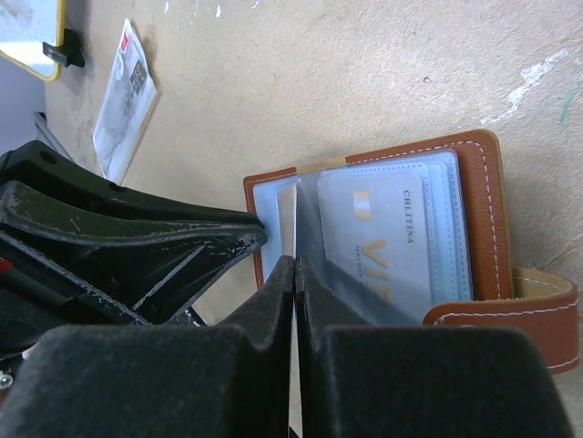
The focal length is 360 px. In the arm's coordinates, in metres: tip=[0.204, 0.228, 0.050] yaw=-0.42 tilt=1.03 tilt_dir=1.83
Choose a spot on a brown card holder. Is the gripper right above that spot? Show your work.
Brown card holder: at (529, 300)
Where the gripper would land: (318, 255)
Gap right in the image ≈ 0.085 m
Gap up in the image ≈ 0.006 m (measured parallel to the ground, though from here the point appears below the landing spot)
Image right, in the arm's axes = (cos(yaw), sin(yaw)) = (cos(-0.42), sin(-0.42)) = (0.913, -0.408)
Image up, in the arm's axes = (-sin(yaw), cos(yaw)) = (0.408, 0.913)
Move = gap right × image right + gap up × image up = 0.085 × (0.913, -0.408) + 0.006 × (0.408, 0.913) = (0.080, -0.029) m
Target = tip + move = (0.204, 0.228) + (0.080, -0.029) = (0.284, 0.199) m
Length of the move = √(0.080² + (-0.029)²) = 0.085 m
Lined up (within 0.02 m)? 0.085 ≥ 0.02, so no
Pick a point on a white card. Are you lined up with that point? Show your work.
White card: at (373, 214)
Where the gripper would land: (318, 255)
Gap right in the image ≈ 0.031 m
Gap up in the image ≈ 0.021 m
Image right, in the arm's axes = (cos(yaw), sin(yaw)) = (cos(-0.42), sin(-0.42)) = (0.913, -0.408)
Image up, in the arm's axes = (-sin(yaw), cos(yaw)) = (0.408, 0.913)
Move = gap right × image right + gap up × image up = 0.031 × (0.913, -0.408) + 0.021 × (0.408, 0.913) = (0.037, 0.007) m
Target = tip + move = (0.204, 0.228) + (0.037, 0.007) = (0.241, 0.235) m
Length of the move = √(0.037² + 0.007²) = 0.038 m
Lined up (within 0.02 m)? 0.038 ≥ 0.02, so no
